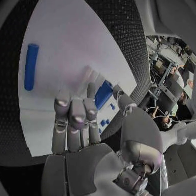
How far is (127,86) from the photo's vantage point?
25.1 centimetres

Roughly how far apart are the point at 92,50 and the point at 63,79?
0.217 ft

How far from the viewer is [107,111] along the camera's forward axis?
0.859 ft

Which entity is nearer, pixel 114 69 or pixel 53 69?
pixel 53 69

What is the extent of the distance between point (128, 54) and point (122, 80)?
6.9 centimetres

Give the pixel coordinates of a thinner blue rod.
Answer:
(29, 66)

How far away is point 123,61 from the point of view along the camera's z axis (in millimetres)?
166

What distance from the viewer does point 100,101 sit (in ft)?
0.500

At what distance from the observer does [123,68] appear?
18.1 centimetres

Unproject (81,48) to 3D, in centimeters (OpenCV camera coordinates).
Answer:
(-2.7, -6.6, 9.9)

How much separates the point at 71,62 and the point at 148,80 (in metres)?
0.506

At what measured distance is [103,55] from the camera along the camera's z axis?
0.127 metres

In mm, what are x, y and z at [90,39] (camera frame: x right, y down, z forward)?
(-14, -78, 98)

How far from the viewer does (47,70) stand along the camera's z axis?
8.6 centimetres

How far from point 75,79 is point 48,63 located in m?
0.054

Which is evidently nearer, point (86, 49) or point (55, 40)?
point (55, 40)

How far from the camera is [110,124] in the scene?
41.7cm

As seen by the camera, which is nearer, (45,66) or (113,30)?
(45,66)
